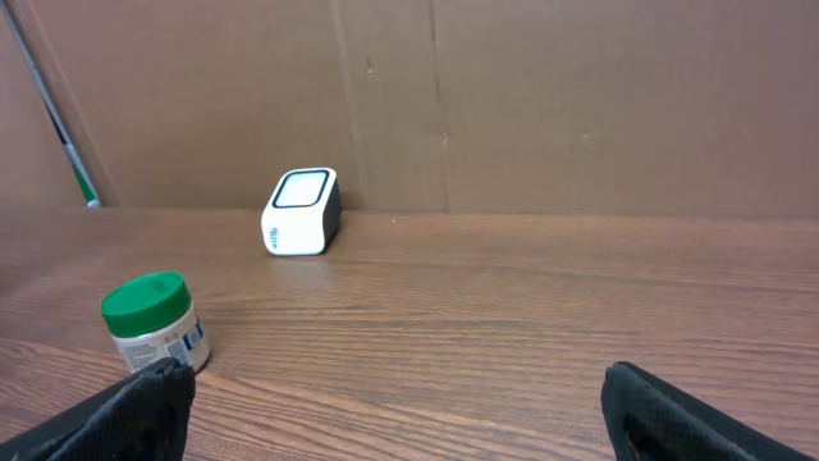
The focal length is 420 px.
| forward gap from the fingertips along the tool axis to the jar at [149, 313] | 206 mm |
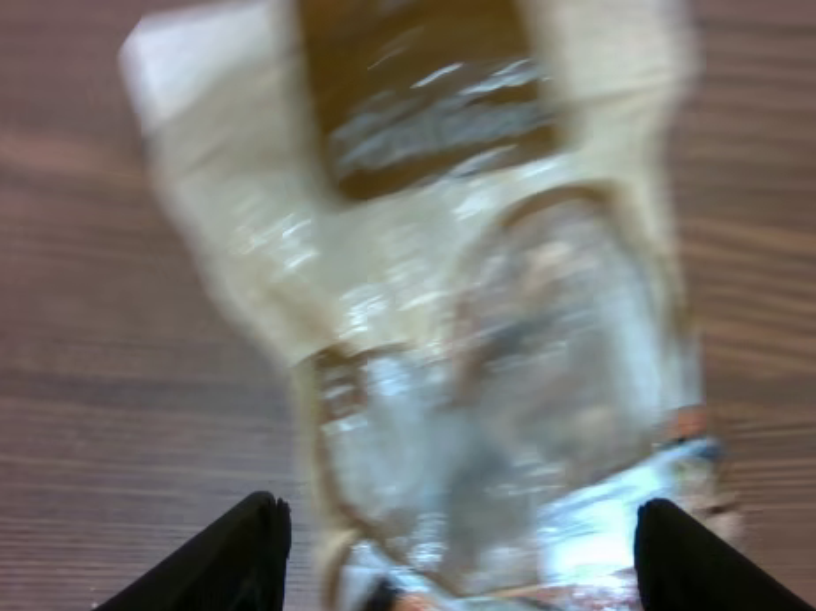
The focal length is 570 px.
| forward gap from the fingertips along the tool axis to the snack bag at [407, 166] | 108 mm |
